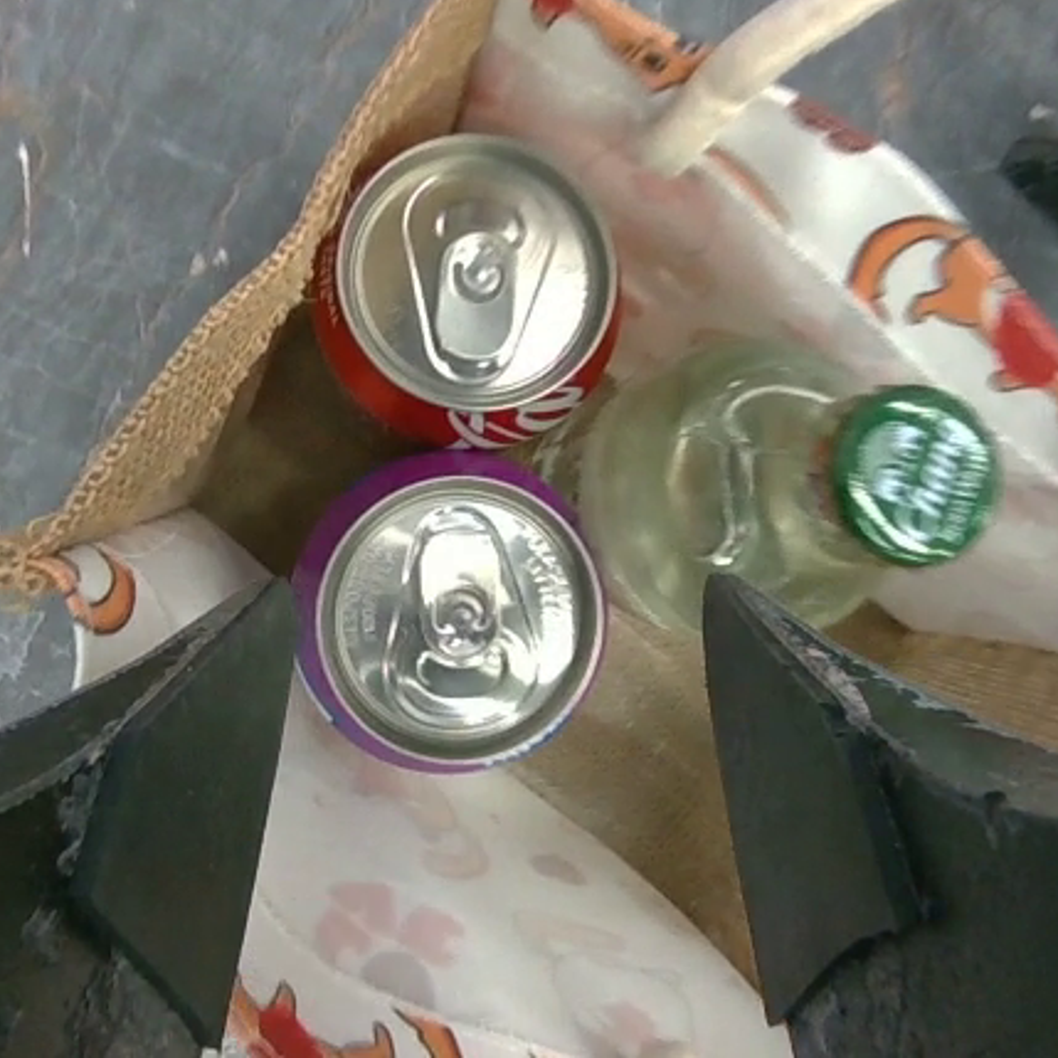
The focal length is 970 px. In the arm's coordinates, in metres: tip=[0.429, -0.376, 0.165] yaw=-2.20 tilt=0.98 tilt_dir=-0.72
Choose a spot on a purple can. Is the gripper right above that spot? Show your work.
Purple can: pixel (450, 610)
Spot straight below the gripper: (473, 583)
Gap right in the picture ≈ -0.004 m
Gap up in the picture ≈ -0.004 m
Picture right, in the arm's axes = (cos(yaw), sin(yaw)) = (cos(-2.20), sin(-2.20)) = (-0.589, -0.808)
Picture up, in the arm's axes = (-sin(yaw), cos(yaw)) = (0.808, -0.589)
Move = gap right × picture right + gap up × picture up = -0.004 × (-0.589, -0.808) + (-0.004) × (0.808, -0.589) = (-0.001, 0.006) m
Target = tip + move = (0.429, -0.376) + (-0.001, 0.006) = (0.428, -0.370) m
Distance to move = √((-0.001)² + 0.006²) = 0.006 m
Lined up (within 0.02 m)? 0.006 < 0.02, so yes
